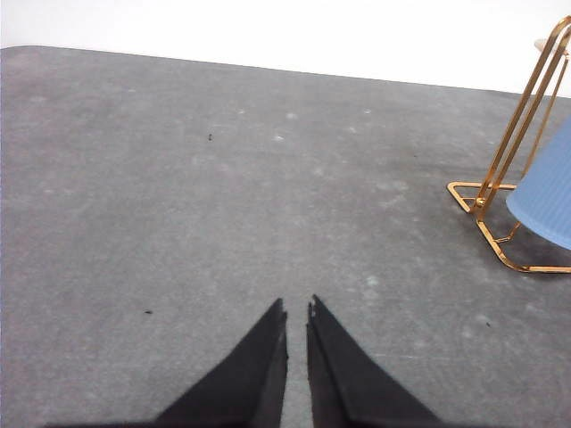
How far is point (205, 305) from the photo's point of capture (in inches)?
10.18

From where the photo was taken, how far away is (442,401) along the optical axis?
224 millimetres

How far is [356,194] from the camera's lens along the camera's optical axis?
1.282ft

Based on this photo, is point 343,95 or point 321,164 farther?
point 343,95

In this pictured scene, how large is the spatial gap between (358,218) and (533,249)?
0.152 m

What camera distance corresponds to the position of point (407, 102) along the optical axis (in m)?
0.629

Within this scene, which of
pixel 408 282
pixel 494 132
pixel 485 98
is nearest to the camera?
pixel 408 282

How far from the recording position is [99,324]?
239 mm

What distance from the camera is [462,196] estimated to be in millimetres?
411

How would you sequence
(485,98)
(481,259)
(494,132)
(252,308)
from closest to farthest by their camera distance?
1. (252,308)
2. (481,259)
3. (494,132)
4. (485,98)

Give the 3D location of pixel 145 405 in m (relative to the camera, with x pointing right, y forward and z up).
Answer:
(-0.075, 0.203, -0.096)

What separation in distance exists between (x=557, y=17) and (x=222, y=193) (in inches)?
25.45

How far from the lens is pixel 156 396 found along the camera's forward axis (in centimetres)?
20.7

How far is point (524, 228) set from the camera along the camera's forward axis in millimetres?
375

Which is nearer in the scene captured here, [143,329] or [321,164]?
[143,329]

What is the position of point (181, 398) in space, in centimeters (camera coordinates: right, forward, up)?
(-2.1, 7.5, -3.4)

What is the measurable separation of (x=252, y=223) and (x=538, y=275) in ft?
0.762

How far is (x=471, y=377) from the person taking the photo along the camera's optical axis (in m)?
0.239

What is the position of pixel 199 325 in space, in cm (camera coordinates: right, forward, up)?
(-5.9, 24.5, -6.8)

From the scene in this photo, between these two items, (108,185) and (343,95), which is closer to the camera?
(108,185)

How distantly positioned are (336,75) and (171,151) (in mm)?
395

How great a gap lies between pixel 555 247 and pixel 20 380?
15.72 inches

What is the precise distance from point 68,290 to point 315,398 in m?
0.216
